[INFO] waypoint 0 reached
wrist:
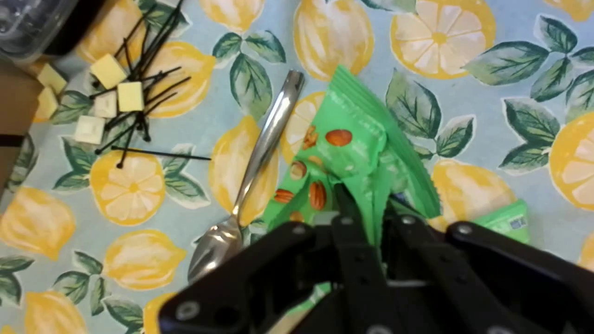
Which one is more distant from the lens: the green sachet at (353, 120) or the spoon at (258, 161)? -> The spoon is farther.
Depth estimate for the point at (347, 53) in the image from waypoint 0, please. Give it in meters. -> It's roughly 0.285 meters from the lens.
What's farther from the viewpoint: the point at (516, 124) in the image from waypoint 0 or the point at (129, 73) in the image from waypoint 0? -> I'd go with the point at (129, 73) in the image from waypoint 0.
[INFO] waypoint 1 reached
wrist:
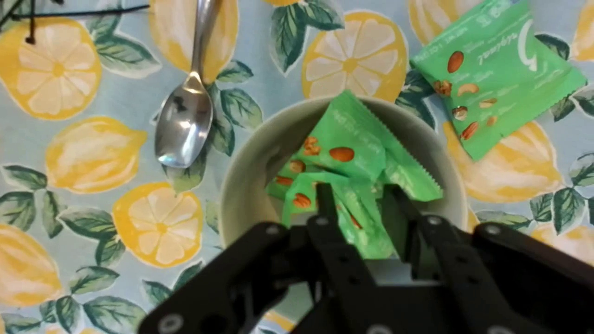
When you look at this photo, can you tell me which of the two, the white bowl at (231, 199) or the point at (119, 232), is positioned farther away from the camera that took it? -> Probably the point at (119, 232).
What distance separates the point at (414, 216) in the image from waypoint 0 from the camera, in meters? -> Depth: 0.130 meters.
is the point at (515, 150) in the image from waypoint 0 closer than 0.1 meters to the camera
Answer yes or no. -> No.
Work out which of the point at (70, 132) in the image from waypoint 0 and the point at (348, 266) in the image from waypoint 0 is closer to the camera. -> It looks like the point at (348, 266) in the image from waypoint 0 is nearer.
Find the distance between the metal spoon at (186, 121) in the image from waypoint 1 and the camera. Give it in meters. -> I'd say 0.239 meters.
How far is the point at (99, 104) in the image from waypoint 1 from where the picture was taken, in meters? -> 0.255 meters from the camera.
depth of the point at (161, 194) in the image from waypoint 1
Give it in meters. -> Around 0.266 meters.
